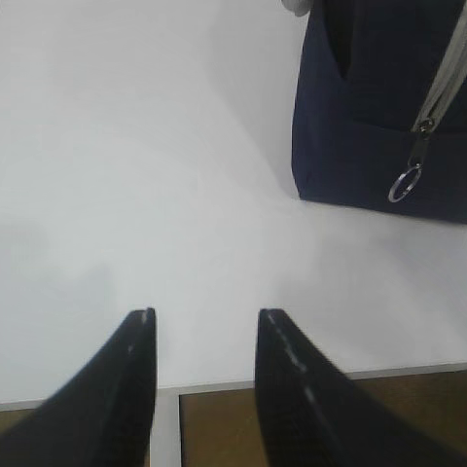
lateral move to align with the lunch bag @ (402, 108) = Right: 5 inches
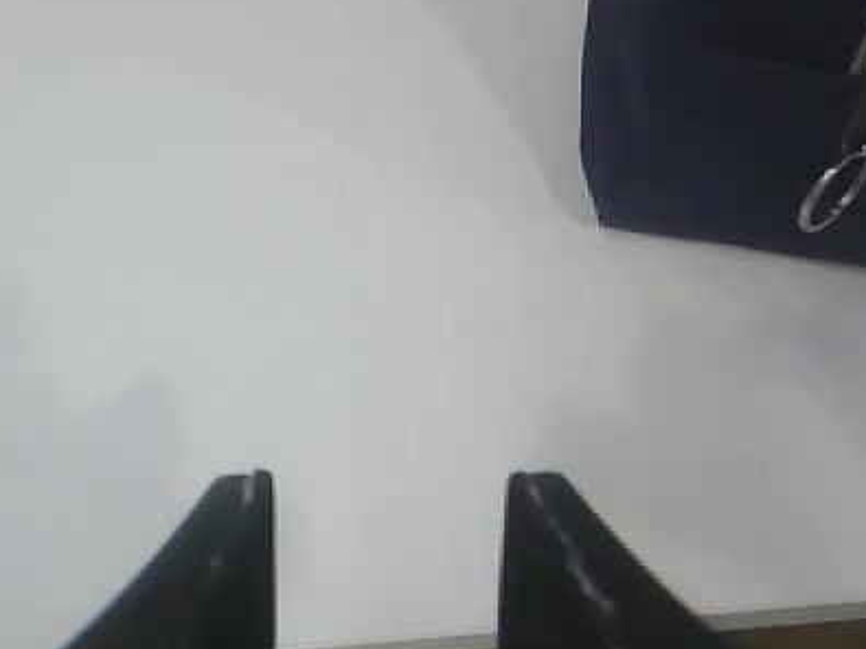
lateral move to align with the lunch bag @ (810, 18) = Right: 5 inches
